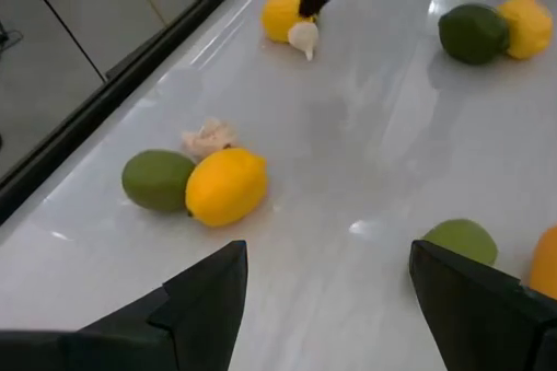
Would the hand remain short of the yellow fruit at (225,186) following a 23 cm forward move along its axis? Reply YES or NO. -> NO
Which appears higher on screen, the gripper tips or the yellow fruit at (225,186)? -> the yellow fruit at (225,186)
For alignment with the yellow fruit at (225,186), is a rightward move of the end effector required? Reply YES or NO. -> NO
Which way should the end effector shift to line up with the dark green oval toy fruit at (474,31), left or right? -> right
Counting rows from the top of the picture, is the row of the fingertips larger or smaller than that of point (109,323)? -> smaller
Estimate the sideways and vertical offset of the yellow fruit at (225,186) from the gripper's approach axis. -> left: 0.061 m, down: 0.023 m
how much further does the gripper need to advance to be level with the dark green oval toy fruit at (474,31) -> about 0.293 m
